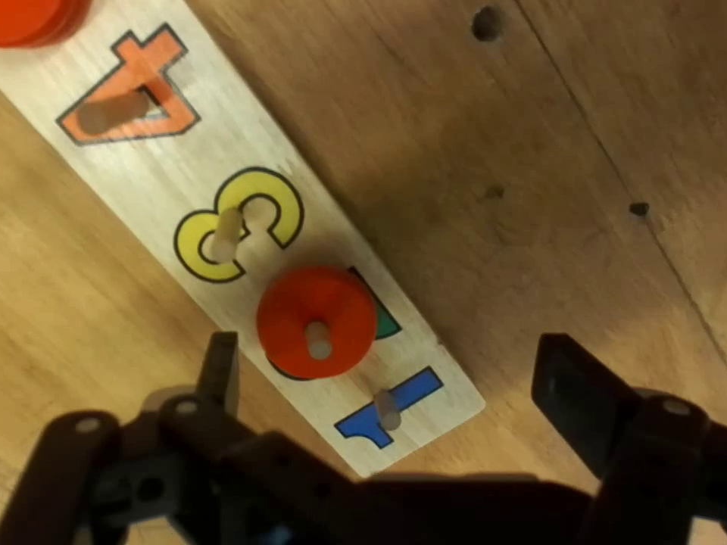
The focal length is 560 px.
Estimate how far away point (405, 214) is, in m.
0.18
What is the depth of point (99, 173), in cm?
16.9
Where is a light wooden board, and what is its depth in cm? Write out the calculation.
Pixel: (160, 177)
Endpoints: (150, 252), (282, 130)
Size in pixels = √((282 - 150)² + (252 - 130)²) = 180 px
Actual size ≈ 5.7 cm
Depth = focal length · actual size / size in pixels = 560 · 5.7 / 180 = 17.7 cm
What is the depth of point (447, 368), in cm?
19.7
